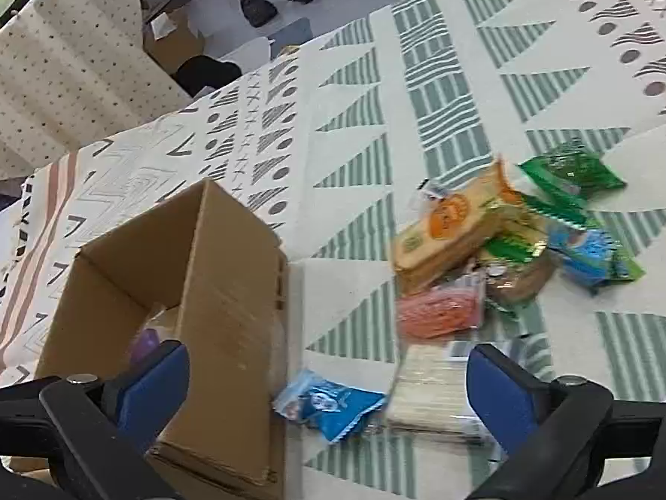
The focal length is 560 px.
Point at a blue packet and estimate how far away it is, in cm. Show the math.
Pixel: (326, 401)
Endpoints: (320, 434), (335, 382)
Size in the image = √((335 - 320)² + (434 - 382)²) = 54 px
Actual size ≈ 3.0 cm
Distance from the camera = focal length × actual size / size in the image = 560 × 3.0 / 54 = 31.1 cm
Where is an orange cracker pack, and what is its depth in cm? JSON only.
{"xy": [450, 232], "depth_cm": 32.8}
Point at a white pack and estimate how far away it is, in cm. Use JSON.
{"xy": [431, 390], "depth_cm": 27.5}
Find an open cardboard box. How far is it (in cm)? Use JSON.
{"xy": [228, 292], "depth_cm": 32.7}
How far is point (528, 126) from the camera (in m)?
0.396
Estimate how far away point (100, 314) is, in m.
0.418
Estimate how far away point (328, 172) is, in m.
0.495
